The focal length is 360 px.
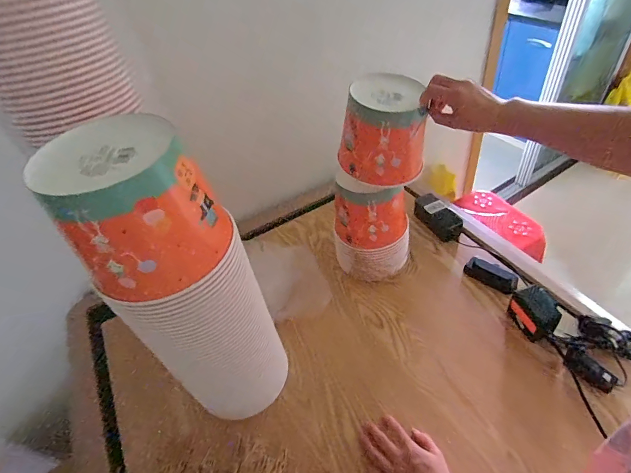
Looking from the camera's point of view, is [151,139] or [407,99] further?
[407,99]

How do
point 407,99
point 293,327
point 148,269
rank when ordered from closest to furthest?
point 148,269 → point 407,99 → point 293,327

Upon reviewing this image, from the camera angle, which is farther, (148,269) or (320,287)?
(320,287)

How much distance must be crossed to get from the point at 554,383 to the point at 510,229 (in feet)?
1.881

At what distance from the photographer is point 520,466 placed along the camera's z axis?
0.522 meters

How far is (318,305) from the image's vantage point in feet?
2.508

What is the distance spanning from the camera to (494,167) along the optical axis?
6.624 feet

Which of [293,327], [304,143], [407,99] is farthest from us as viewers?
[304,143]

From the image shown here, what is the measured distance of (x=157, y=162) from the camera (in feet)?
1.096

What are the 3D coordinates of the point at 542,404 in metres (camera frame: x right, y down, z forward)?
(0.378, 0.280, 0.575)

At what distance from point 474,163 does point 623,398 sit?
34.33 inches

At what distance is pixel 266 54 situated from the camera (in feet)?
3.604

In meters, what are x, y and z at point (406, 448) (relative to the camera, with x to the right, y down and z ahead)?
(0.134, 0.310, 0.523)

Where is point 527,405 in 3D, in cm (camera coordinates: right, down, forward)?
(35.4, 28.3, 58.0)

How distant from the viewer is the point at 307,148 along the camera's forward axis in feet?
3.610

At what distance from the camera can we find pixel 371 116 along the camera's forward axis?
0.549 metres

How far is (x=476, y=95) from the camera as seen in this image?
499 millimetres

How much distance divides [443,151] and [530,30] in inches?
47.27

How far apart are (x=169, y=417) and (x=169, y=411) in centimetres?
1.1

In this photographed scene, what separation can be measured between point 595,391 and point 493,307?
209mm

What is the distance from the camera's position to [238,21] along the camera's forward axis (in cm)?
103.5

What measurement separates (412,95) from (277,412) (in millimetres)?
572
